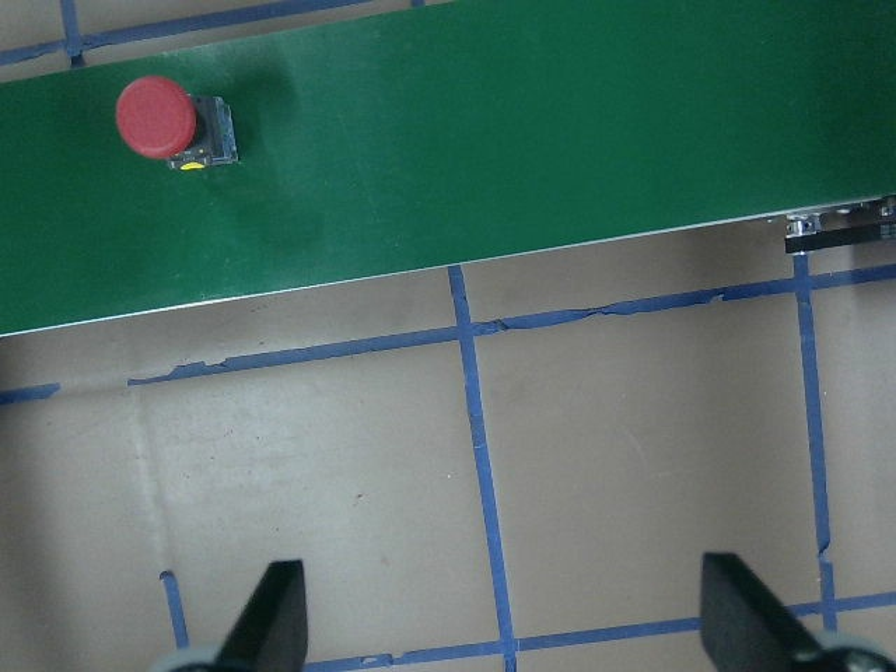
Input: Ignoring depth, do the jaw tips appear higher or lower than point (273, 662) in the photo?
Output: higher
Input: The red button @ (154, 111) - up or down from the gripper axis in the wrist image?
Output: up
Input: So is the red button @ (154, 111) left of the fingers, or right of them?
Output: left
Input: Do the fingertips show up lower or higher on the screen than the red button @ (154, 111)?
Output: lower
